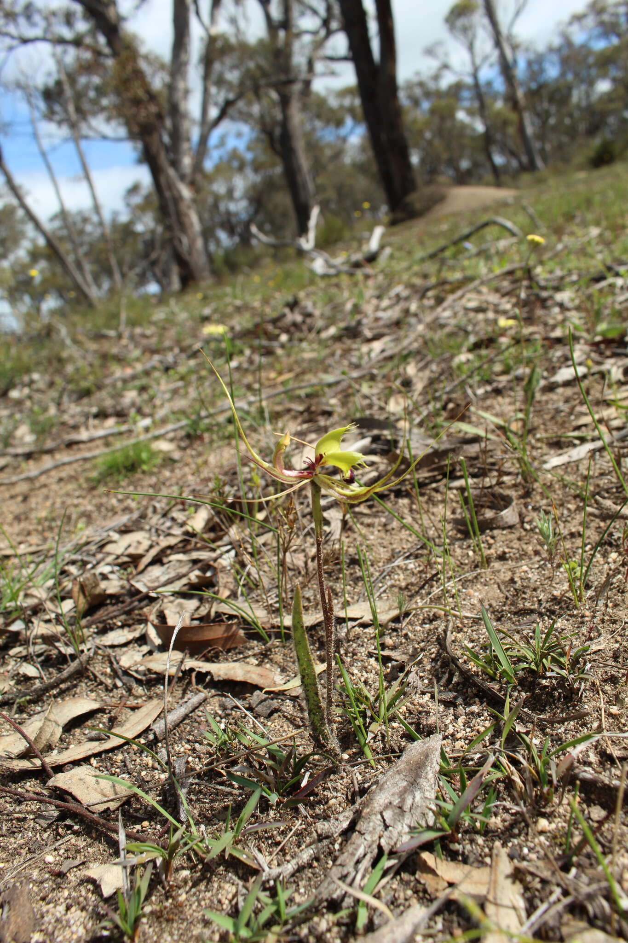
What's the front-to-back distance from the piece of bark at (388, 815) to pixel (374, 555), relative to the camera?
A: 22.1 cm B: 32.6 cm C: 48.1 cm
A
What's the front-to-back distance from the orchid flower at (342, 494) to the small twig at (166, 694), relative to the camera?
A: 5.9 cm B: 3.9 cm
A
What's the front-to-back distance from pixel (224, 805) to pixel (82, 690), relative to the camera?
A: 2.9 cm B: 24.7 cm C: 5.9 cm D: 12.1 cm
D
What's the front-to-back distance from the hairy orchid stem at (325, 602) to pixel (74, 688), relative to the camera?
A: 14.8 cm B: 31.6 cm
A
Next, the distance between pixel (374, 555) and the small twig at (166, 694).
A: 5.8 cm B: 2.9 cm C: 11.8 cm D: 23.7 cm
D
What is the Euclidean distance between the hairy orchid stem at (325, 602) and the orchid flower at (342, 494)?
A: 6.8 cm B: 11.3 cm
A
